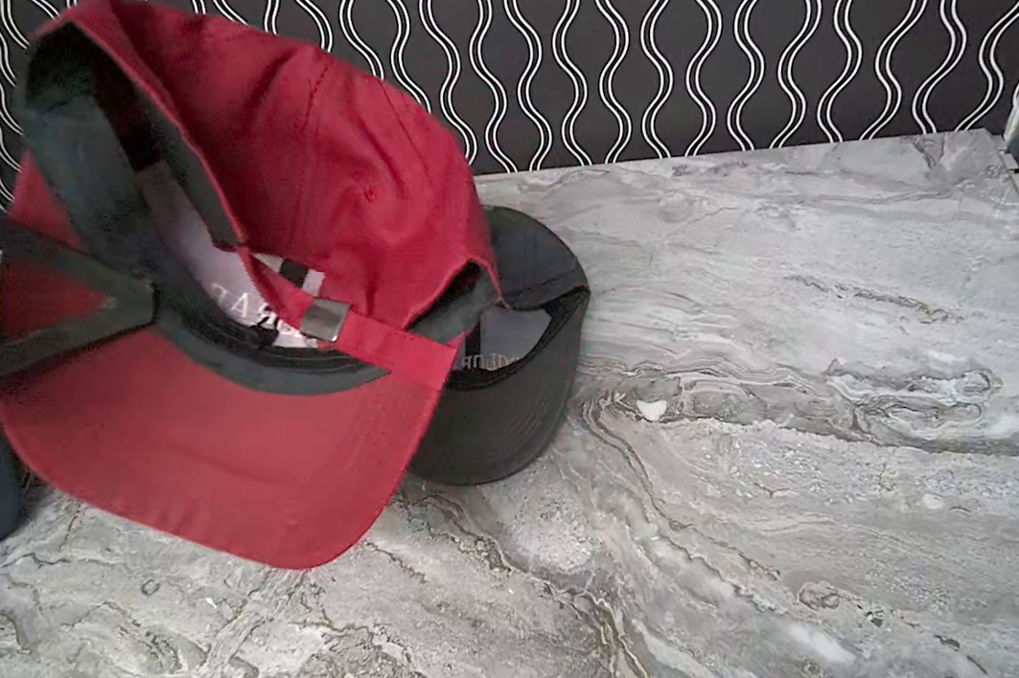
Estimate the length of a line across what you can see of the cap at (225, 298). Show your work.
Actual size: about 22.3 cm
Opposite edges: (157, 529), (302, 43)
Size in the image = sqrt((302 - 157)^2 + (529 - 43)^2) = 507 px
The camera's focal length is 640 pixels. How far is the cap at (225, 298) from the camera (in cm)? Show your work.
Depth = focal length * actual size / size in the image = 640 * 22.3 / 507 = 28.1 cm
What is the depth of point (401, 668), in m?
0.39
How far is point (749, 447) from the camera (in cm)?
43.9
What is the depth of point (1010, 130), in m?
0.58
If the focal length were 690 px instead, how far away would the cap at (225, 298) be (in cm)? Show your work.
Depth = focal length * actual size / size in the image = 690 * 22.3 / 507 = 30.3 cm
